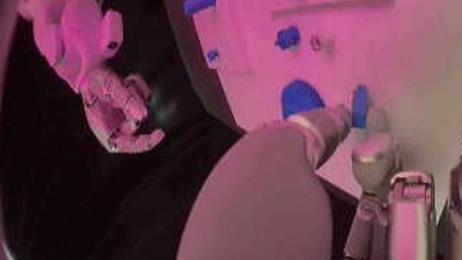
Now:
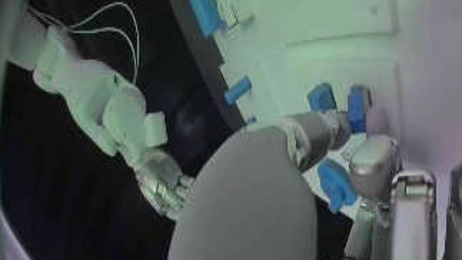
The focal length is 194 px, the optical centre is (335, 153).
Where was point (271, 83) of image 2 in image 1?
out of view
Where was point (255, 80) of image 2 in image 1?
out of view
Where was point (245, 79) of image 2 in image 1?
out of view
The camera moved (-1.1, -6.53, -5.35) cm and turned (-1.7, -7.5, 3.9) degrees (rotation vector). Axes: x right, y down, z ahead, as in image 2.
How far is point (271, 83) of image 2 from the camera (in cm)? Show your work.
In image 1: out of view, so can't triangulate
Estimated depth ≈ 21.9 cm
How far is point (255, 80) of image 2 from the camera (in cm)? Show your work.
In image 1: out of view, so can't triangulate
Estimated depth ≈ 23.7 cm
